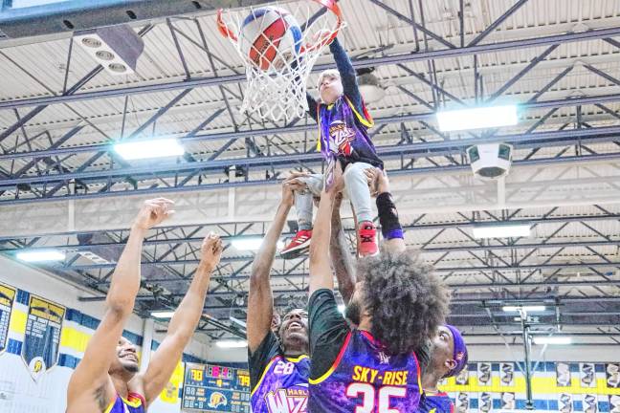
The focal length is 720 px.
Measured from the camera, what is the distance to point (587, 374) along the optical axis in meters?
26.0

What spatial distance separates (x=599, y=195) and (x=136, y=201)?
9.44m

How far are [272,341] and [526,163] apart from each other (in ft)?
35.7

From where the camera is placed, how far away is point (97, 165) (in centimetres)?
1678

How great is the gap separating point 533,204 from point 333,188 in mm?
10777

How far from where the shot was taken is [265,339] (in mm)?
3447

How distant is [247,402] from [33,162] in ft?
37.3

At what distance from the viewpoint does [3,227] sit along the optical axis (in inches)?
651

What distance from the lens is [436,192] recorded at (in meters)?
14.3

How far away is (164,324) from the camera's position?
2762 centimetres

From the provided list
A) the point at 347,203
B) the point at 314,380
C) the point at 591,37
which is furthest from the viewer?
the point at 347,203

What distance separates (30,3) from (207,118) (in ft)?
32.8

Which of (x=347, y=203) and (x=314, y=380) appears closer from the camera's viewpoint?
(x=314, y=380)

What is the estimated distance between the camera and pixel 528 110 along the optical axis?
12953 mm

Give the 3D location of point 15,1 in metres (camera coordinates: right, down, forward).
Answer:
(-1.78, -1.24, 4.37)

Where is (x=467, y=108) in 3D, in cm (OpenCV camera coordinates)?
(230, -143, 1054)

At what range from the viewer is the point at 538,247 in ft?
57.8

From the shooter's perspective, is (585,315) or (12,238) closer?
(12,238)

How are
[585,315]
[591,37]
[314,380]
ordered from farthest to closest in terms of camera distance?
1. [585,315]
2. [591,37]
3. [314,380]

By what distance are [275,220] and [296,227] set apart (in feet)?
42.6

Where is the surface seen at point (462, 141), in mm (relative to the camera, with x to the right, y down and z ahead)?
(2609, -1104, 12344)

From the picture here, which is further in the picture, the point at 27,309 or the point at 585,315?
the point at 585,315

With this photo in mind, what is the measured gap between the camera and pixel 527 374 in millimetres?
18578
